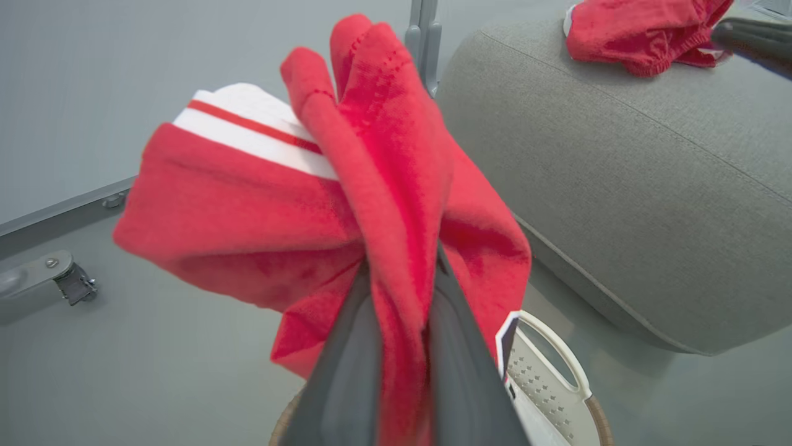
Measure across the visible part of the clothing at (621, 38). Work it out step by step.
Actual span ≈ 15.8 cm
Edge pixels: (567, 38), (709, 38)
Span in pixels = 709 − 567 = 142 px
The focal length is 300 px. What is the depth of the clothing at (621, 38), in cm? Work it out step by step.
Depth = focal length × actual span / span in pixels = 300 × 15.8 / 142 = 33.4 cm
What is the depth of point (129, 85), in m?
0.43
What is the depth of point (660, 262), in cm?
34.9
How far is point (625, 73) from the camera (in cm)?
35.3
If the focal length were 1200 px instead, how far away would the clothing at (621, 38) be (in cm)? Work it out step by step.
Depth = focal length × actual span / span in pixels = 1200 × 15.8 / 142 = 133.5 cm
